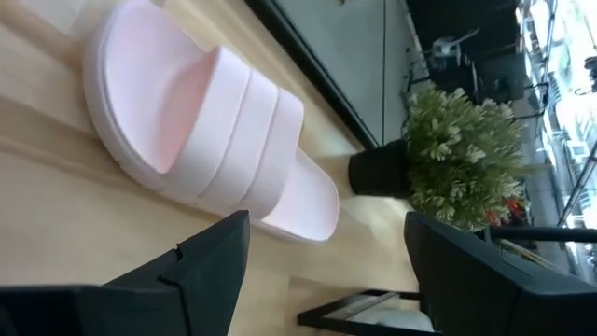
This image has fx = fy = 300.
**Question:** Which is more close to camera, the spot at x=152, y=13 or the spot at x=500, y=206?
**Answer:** the spot at x=152, y=13

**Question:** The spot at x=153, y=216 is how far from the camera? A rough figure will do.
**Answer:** about 176 millimeters

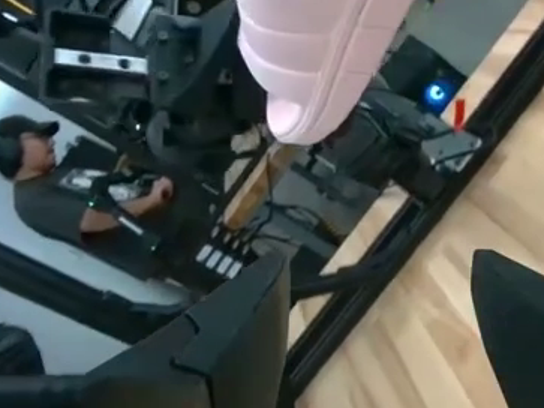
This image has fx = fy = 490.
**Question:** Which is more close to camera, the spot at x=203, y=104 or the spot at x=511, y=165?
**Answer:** the spot at x=203, y=104

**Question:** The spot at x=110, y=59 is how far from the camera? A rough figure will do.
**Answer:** about 276 millimeters

